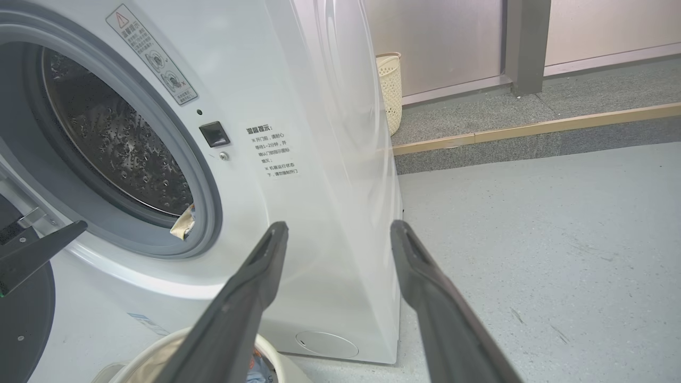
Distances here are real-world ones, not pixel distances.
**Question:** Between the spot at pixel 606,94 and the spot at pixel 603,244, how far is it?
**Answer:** 57.2 cm.

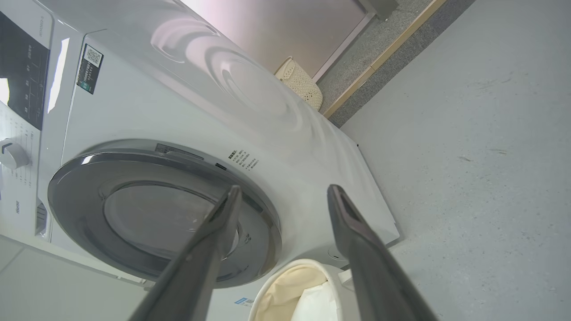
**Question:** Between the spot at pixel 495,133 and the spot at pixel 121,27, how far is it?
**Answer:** 81.0 cm.

